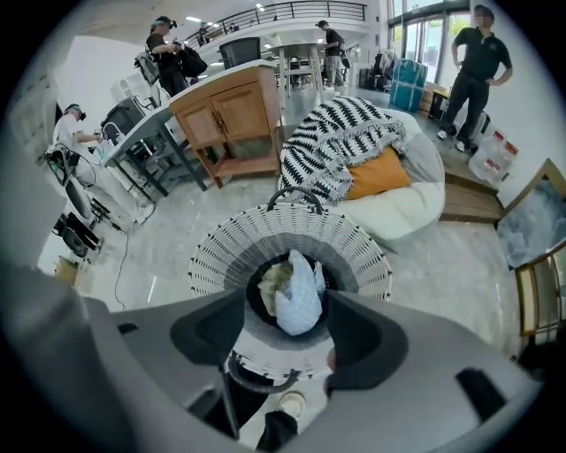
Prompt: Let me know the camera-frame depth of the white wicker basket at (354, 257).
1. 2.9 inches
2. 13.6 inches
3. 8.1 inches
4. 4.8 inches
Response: 2

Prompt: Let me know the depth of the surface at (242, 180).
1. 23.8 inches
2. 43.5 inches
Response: 2

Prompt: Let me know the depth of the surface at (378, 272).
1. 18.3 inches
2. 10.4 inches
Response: 2

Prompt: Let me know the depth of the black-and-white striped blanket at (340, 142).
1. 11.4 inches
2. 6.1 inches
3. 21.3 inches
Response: 3

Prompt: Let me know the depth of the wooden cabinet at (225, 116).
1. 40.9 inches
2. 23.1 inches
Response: 2

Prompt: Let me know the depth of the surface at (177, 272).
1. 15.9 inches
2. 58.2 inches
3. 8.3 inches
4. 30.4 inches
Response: 4

